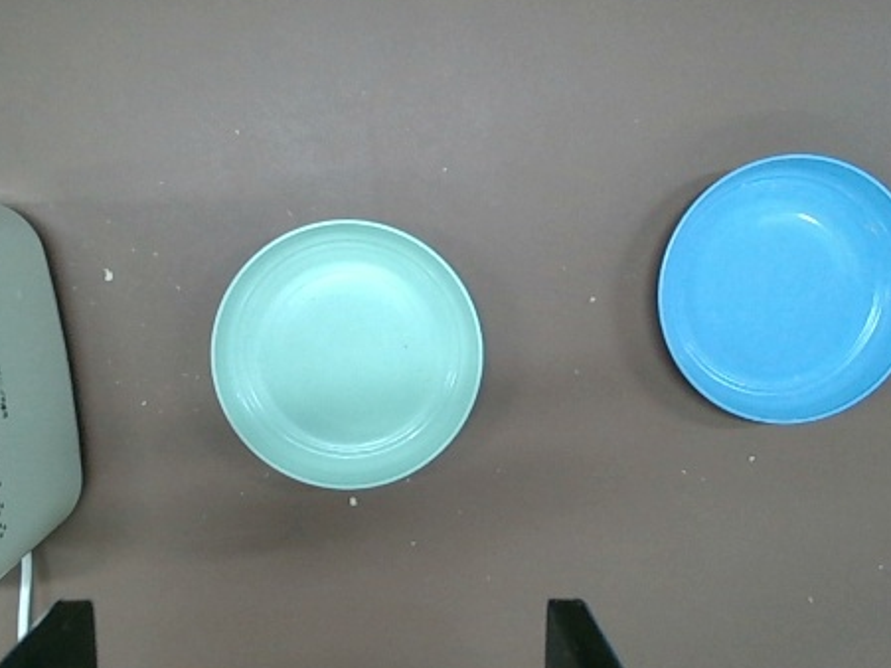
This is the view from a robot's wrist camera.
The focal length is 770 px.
Prompt: the green plate at (346,336), width
Measure in metres.
Response: 0.198m

